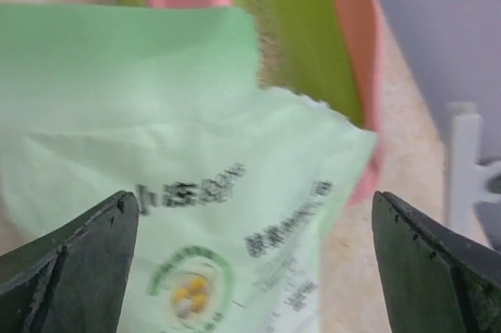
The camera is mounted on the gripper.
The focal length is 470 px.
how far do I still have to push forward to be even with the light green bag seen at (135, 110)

~0.048 m

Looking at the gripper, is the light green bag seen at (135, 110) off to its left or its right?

Left

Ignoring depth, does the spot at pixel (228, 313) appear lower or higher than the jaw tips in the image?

Lower

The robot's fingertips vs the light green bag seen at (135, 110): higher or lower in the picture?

Lower

